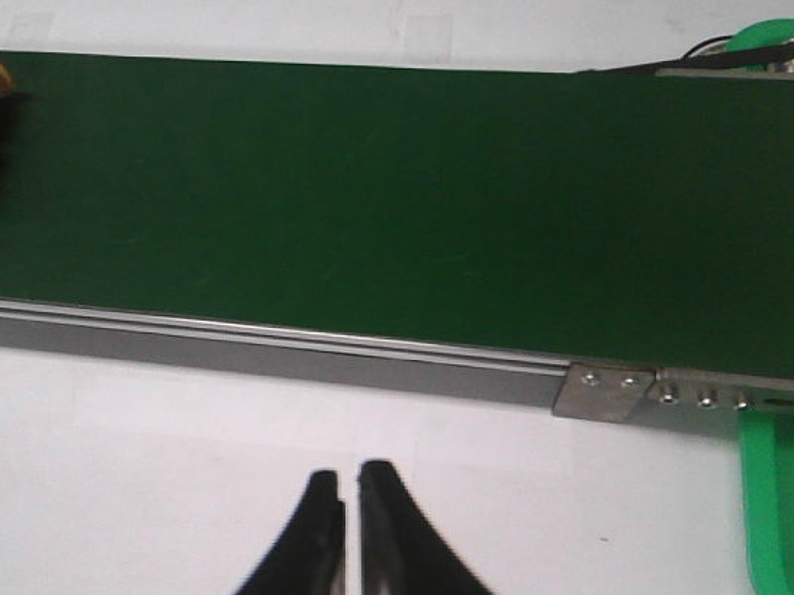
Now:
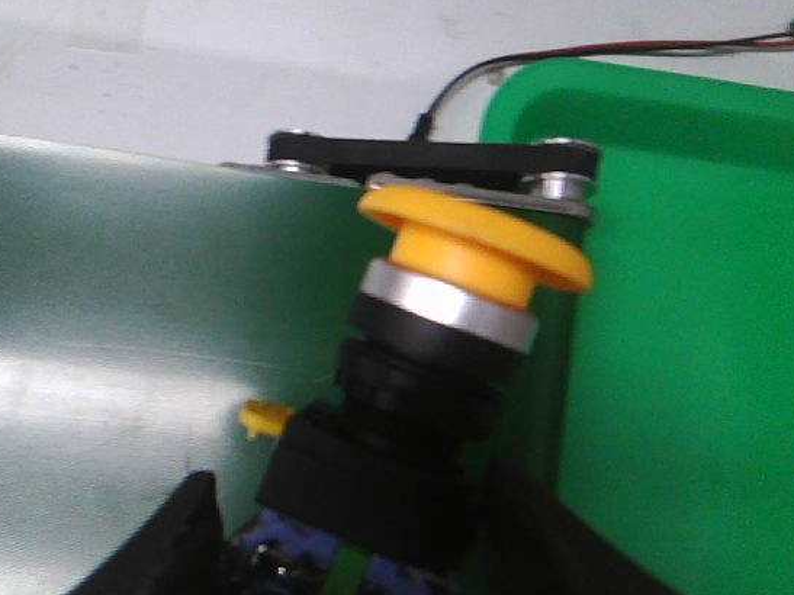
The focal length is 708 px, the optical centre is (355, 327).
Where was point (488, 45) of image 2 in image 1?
[707, 33]
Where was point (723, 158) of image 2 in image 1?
out of view
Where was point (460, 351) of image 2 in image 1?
moved
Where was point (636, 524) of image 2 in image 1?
out of view
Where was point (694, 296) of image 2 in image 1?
out of view
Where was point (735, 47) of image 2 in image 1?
out of view
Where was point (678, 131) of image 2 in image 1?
out of view
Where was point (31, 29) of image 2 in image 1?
[378, 57]
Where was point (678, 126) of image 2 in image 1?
out of view
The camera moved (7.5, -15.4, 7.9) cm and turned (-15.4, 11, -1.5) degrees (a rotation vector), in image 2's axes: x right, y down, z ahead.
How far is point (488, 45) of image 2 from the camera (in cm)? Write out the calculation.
Match in image 1: (707, 33)
Lens distortion: small
With the camera's turn undone = (707, 33) rotated by (15.4, -11, 1.5) degrees = (601, -179)
Shift in y = -179 - 45 = -224 px
Pixels from centre = -179 - 327 = -506 px
Depth = (focal length * move down - pixels from centre * move ahead) / shift = (708 * (-15.4) - (-506) * 7.9) / (-224) = (-10903.2 - (-3997.4)) / (-224) = -6905.8 / (-224) = 30.8 cm
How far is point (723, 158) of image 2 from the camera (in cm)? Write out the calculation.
Match in image 1: out of view, so can't triangulate
Depth by eye ≈ 31.2 cm
